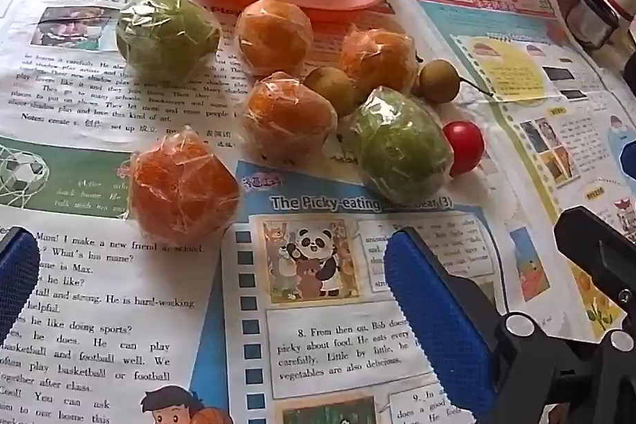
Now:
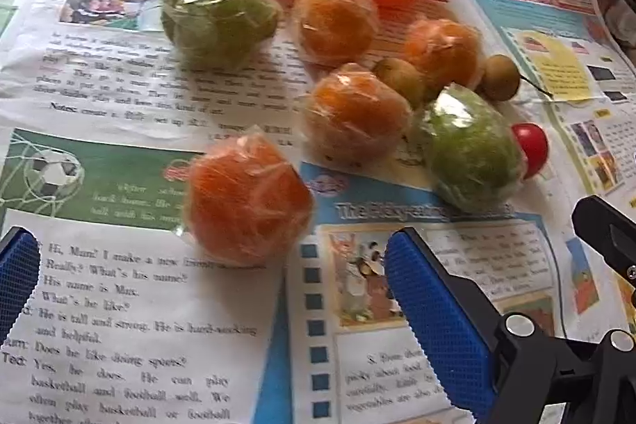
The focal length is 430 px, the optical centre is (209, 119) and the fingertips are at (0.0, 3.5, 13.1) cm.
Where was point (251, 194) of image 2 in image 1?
[178, 181]
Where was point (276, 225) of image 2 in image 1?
[202, 208]
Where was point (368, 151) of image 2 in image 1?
[295, 148]
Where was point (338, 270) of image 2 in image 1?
[270, 254]
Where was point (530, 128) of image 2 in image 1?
[465, 126]
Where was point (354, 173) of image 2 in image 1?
[288, 170]
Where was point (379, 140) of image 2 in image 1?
[302, 137]
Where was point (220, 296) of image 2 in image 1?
[163, 274]
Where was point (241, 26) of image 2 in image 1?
[182, 44]
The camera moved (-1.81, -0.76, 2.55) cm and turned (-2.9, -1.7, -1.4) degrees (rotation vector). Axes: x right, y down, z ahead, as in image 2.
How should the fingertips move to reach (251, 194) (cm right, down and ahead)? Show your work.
Same point in image 1: (178, 181)
Lens distortion: small
With the camera's turn undone = (178, 181) rotated by (2.9, 1.7, 1.4) degrees = (190, 158)
Disparity in x = 190 - 251 = -61 px
Pixels from centre = 190 - 209 = -19 px
Depth = (focal length × move right - pixels from centre × move ahead) / disparity = (430 × (-1.81) - (-19) × 2.55) / (-61) = (-778.3 - (-48.45)) / (-61) = -729.85 / (-61) = 12.0 cm
Right of the camera = (x - centre x) × depth / focal length = (251 - 209) × 12.0 / 430 = 1.2 cm
Down from the camera = (y - centre y) × depth / focal length = (194 - 119) × 12.0 / 430 = 2.1 cm
Offset = (right, down, depth) - fingertips = (1.2, 2.1, 12.0) - (0.0, 3.5, 13.1) = (1.2, -1.4, -1.1) cm
Between the fingers? maybe
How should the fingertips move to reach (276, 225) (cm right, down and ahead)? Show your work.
Same point in image 1: (202, 208)
Lens distortion: small
With the camera's turn undone = (202, 208) rotated by (2.9, 1.7, 1.4) degrees = (213, 185)
Disparity in x = 213 - 276 = -63 px
Pixels from centre = 213 - 209 = 4 px
Depth = (focal length × move right - pixels from centre × move ahead) / disparity = (430 × (-1.81) - 4 × 2.55) / (-63) = (-778.3 - 10.2) / (-63) = -788.5 / (-63) = 12.5 cm
Right of the camera = (x - centre x) × depth / focal length = (276 - 209) × 12.5 / 430 = 1.9 cm
Down from the camera = (y - centre y) × depth / focal length = (225 - 119) × 12.5 / 430 = 3.1 cm
Offset = (right, down, depth) - fingertips = (1.9, 3.1, 12.5) - (0.0, 3.5, 13.1) = (1.9, -0.4, -0.6) cm
Between the fingers? maybe
